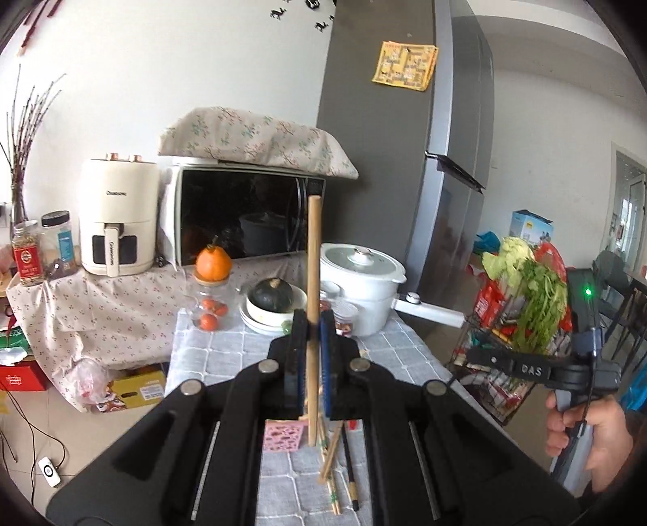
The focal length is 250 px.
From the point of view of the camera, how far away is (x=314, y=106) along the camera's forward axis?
98.6 cm

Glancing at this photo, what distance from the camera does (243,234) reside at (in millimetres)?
651

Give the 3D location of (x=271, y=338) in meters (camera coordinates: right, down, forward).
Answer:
(-0.096, 0.194, 0.547)

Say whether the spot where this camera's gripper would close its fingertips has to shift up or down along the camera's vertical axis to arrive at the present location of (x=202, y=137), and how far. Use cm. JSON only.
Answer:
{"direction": "up", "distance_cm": 28.4}

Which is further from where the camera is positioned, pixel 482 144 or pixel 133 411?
pixel 482 144

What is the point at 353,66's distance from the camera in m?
0.799

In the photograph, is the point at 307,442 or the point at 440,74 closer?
the point at 307,442

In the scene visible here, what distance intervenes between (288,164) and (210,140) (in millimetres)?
229

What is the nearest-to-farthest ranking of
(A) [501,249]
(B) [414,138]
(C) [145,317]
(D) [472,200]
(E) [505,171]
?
(A) [501,249] < (C) [145,317] < (B) [414,138] < (D) [472,200] < (E) [505,171]

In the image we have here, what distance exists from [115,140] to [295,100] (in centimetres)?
73.5

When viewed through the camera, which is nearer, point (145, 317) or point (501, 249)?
point (501, 249)

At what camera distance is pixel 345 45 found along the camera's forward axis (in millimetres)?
800

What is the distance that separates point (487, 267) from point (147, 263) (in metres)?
0.849

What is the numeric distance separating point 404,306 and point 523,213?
0.969 metres

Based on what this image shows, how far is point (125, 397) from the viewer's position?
47.7cm

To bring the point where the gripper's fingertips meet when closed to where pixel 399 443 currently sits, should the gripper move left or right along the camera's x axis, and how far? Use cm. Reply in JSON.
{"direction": "right", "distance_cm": 2.2}

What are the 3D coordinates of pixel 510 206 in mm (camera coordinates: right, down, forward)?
(2226, -543, 2103)

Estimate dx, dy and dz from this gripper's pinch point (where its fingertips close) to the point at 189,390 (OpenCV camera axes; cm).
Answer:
(-3.9, 0.8, -6.7)

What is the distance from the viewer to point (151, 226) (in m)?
0.550

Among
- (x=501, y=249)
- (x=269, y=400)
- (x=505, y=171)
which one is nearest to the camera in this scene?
(x=269, y=400)

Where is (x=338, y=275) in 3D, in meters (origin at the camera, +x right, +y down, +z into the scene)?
(0.058, 0.047, 0.549)

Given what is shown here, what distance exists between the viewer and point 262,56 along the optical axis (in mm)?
748

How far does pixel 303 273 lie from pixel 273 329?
1.248 feet

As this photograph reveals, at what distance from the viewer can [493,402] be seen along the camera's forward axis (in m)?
0.444

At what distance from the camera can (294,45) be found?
2.634ft

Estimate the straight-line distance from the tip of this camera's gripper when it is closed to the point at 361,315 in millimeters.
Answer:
461

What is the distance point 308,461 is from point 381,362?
0.982 feet
